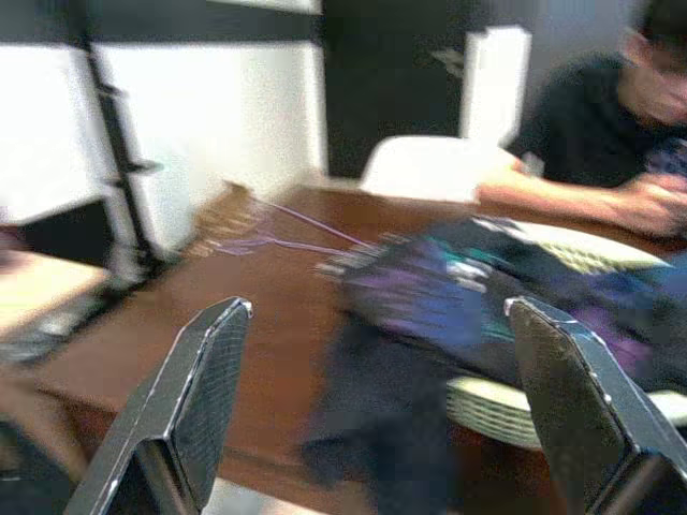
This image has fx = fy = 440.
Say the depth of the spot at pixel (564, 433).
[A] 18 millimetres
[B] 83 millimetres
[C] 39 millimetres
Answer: B
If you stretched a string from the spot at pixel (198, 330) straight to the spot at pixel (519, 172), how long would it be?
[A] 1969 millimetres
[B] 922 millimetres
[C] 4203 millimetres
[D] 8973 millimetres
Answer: B
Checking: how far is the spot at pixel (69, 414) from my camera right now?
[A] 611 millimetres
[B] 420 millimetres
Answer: B
